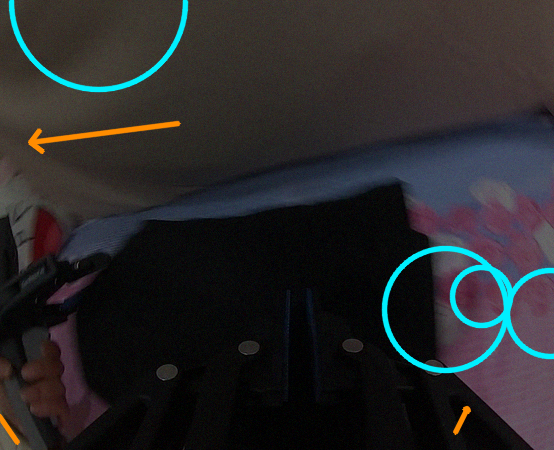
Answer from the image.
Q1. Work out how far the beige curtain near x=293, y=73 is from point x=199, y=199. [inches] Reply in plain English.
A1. My estimate is 9.7 inches.

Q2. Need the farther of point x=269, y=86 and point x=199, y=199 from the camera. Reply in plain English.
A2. It would be point x=199, y=199.

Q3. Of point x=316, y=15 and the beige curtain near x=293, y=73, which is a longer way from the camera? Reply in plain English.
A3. The beige curtain near x=293, y=73 is deeper.

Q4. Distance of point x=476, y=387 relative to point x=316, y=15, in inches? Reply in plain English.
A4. Just about 9.3 inches.

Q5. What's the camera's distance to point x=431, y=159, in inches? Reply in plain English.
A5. The camera is 8.8 inches from point x=431, y=159.

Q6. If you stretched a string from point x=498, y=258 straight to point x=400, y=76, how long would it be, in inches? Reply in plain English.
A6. Roughly 6.0 inches.

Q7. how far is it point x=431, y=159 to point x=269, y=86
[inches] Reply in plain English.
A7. That's roughly 7.0 inches.

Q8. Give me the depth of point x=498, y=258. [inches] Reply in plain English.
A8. The depth is 5.7 inches.

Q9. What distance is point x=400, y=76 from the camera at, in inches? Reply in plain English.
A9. Its depth is about 5.0 inches.

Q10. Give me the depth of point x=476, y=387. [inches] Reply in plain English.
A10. Depth: 4.1 inches.

